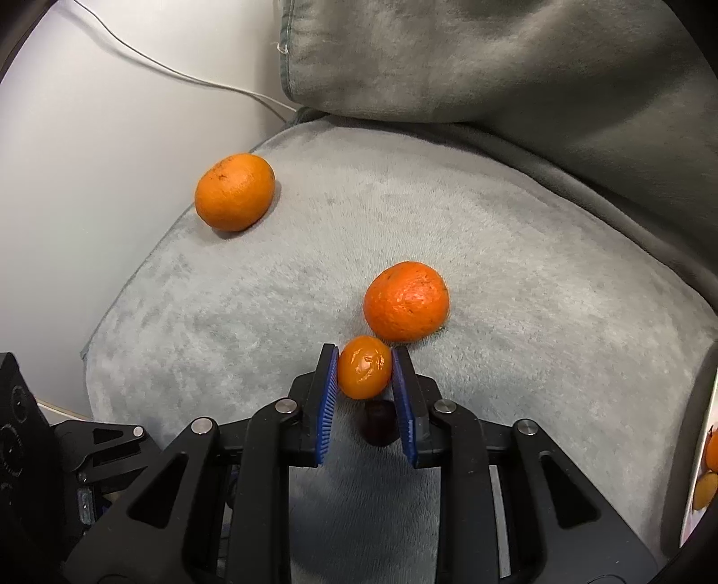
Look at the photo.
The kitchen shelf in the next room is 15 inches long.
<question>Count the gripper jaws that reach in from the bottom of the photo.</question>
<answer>Two jaws</answer>
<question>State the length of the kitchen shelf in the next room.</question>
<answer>15 inches</answer>
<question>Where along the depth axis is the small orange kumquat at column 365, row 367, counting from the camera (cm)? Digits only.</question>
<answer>11.8</answer>
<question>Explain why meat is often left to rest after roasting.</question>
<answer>Resting lets the juices settle back through the meat, so less runs out when it is sliced.</answer>
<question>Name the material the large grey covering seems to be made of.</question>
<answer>Soft, plush fabric</answer>
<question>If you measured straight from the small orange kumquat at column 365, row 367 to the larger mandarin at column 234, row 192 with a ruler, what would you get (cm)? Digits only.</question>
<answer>15.7</answer>
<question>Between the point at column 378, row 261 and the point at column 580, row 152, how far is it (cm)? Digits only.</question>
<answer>16.3</answer>
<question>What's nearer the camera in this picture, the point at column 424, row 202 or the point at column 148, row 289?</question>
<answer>point at column 424, row 202</answer>
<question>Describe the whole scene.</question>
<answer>A black gripper with blue pads holds a small, shiny orange fruit above a soft grey surface. Two larger orange citrus fruits rest nearby, and a small dark round object lies just below the held fruit. A white surface with a thin cable is at the upper left, and part of a container with more small fruit shows at the right edge.</answer>
